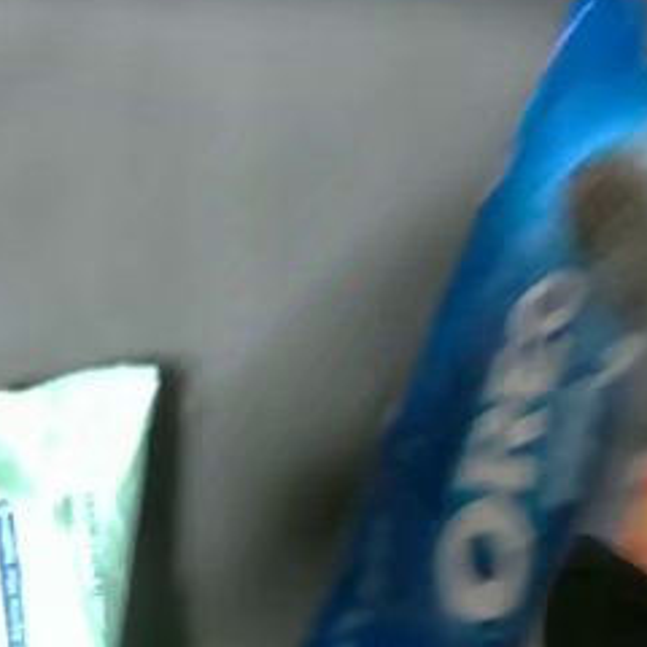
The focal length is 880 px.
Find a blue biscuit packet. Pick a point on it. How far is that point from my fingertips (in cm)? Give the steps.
Where the fingertips would meet: at (199, 583), depth: about 9.5 cm
Blue biscuit packet: at (500, 432), depth: about 21.4 cm
Forward = object depth - fingertip depth = 21.4 - 9.5 = 11.9 cm
Right of the fingertips: about 7.2 cm
Down from the fingertips: about 0.5 cm
Distance = sqrt(forward^2 + right^2 + down^2) = sqrt(11.9^2 + 7.2^2 + 0.5^2) = 13.9 cm
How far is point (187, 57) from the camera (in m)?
0.228
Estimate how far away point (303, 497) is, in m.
0.228
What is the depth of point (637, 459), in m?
0.221
